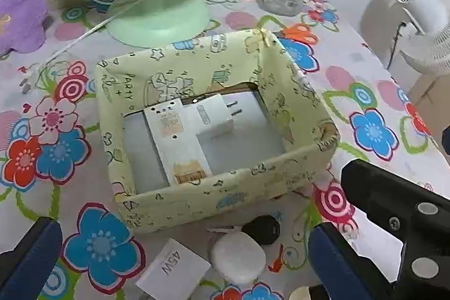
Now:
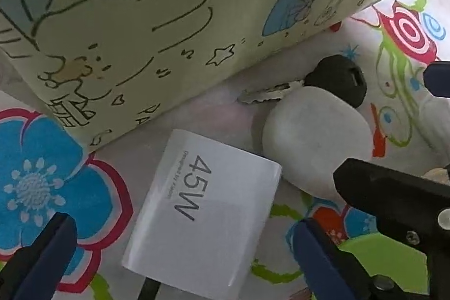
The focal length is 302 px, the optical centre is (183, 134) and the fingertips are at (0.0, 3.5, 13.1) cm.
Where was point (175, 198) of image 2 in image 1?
[163, 264]
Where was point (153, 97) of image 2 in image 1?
[164, 224]
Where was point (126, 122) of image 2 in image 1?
[152, 229]
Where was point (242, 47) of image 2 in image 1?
[206, 211]
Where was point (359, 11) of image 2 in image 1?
[297, 189]
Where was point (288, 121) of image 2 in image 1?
[223, 246]
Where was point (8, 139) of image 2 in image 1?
[92, 218]
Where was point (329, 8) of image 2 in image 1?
[260, 195]
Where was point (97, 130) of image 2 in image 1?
[139, 230]
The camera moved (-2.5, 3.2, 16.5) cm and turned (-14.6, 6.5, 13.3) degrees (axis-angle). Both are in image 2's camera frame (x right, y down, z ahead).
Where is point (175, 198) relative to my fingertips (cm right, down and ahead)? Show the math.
In image 1: (163, 264)
Lens distortion: too large to triangulate
Depth by eye ≈ 10.4 cm
Right of the camera = (x - centre x) * depth / focal length = (175 - 183) * 10.4 / 302 = -0.3 cm
Down from the camera = (y - centre y) * depth / focal length = (198 - 134) * 10.4 / 302 = 2.2 cm
From the fingertips = (right, down, depth) - fingertips = (-0.3, 2.2, 10.4) - (0.0, 3.5, 13.1) = (-0.3, -1.3, -2.7) cm
Between the fingers? no
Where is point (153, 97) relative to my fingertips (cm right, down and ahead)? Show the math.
In image 1: (164, 224)
Lens distortion: too large to triangulate
Depth by eye ≈ 11.2 cm
Right of the camera = (x - centre x) * depth / focal length = (153 - 183) * 11.2 / 302 = -1.1 cm
Down from the camera = (y - centre y) * depth / focal length = (97 - 134) * 11.2 / 302 = -1.4 cm
From the fingertips = (right, down, depth) - fingertips = (-1.1, -1.4, 11.2) - (0.0, 3.5, 13.1) = (-1.1, -4.9, -1.9) cm
Between the fingers? no
